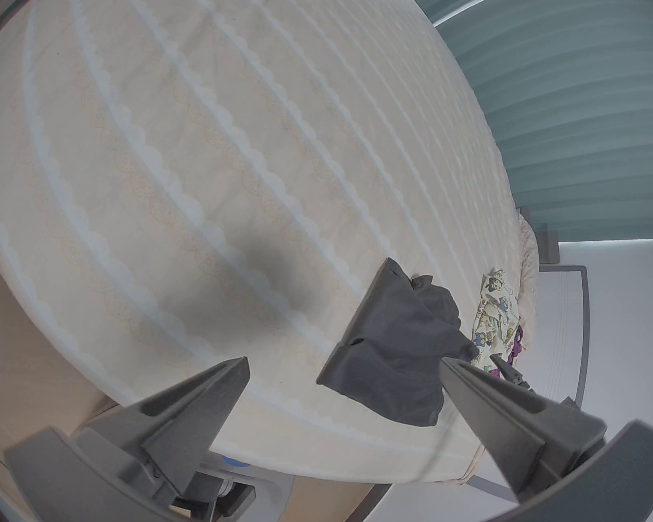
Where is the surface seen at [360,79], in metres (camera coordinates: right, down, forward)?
(0.050, -0.292, 0.271)

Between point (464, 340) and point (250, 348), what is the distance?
0.367 metres

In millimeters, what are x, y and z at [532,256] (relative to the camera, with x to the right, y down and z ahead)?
(1164, -24, 878)

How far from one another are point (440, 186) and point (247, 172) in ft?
1.221

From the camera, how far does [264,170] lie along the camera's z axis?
193mm

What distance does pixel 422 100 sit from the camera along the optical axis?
377 mm

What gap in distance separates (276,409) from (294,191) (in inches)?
8.83

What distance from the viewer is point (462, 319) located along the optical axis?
1.406 feet

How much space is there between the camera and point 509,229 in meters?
0.771

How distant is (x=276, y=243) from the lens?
199 mm

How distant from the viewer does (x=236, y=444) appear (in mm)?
162

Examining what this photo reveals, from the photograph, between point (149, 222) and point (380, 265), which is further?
point (380, 265)

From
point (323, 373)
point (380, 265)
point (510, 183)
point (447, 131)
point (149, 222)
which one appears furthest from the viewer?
point (510, 183)

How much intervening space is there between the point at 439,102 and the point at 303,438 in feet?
2.453

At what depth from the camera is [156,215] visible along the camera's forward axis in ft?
0.461

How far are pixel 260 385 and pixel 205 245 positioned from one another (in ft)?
0.447

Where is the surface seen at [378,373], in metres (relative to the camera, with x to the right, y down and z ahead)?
(0.063, 0.140, 0.238)

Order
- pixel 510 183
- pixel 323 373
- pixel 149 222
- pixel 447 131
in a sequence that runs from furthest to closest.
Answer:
pixel 510 183
pixel 447 131
pixel 323 373
pixel 149 222

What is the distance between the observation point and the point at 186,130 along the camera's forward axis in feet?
0.493

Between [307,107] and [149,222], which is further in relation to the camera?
[307,107]

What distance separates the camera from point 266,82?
7.47 inches

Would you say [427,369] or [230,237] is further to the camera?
[427,369]

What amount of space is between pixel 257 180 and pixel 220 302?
0.115 m
